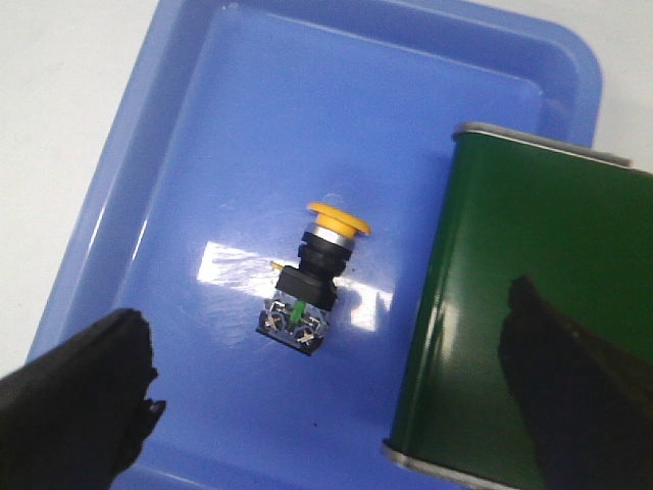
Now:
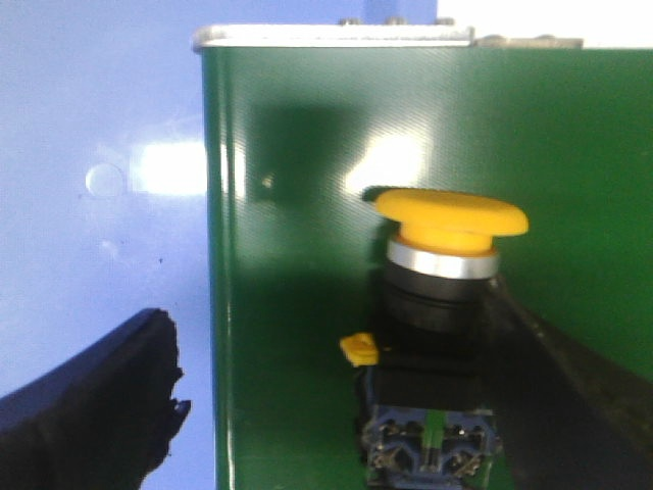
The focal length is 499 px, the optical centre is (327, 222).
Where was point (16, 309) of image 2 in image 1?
[239, 269]
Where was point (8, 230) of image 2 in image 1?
[255, 214]
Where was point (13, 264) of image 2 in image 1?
[249, 238]
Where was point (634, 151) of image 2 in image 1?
out of view
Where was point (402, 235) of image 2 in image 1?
moved
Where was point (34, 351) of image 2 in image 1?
[240, 303]
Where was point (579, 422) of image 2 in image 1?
on the gripper
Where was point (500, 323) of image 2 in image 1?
on the gripper
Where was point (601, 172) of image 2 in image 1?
out of view
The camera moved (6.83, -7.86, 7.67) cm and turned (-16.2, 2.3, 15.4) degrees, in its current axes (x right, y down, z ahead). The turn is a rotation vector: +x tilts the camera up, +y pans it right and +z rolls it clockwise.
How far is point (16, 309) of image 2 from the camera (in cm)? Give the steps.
In image 1: (239, 269)
Lens distortion: small
With the camera's turn undone = (239, 269) rotated by (16.2, -2.3, -15.4) degrees = (214, 153)
Shift in x = 214 - 16 = 198 px
Pixels from centre = 214 - 327 = -113 px
Depth = (focal length * move right - pixels from centre * move ahead) / shift = (499 * 6.83 - (-113) * 7.67) / 198 = (3408.17 - (-866.71)) / 198 = 4274.88 / 198 = 21.6 cm
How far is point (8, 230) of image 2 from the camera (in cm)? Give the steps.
In image 1: (255, 214)
Lens distortion: small
With the camera's turn undone = (255, 214) rotated by (16.2, -2.3, -15.4) degrees = (212, 93)
Shift in x = 212 - 8 = 204 px
Pixels from centre = 212 - 327 = -115 px
Depth = (focal length * move right - pixels from centre * move ahead) / shift = (499 * 6.83 - (-115) * 7.67) / 204 = (3408.17 - (-882.05)) / 204 = 4290.22 / 204 = 21.0 cm
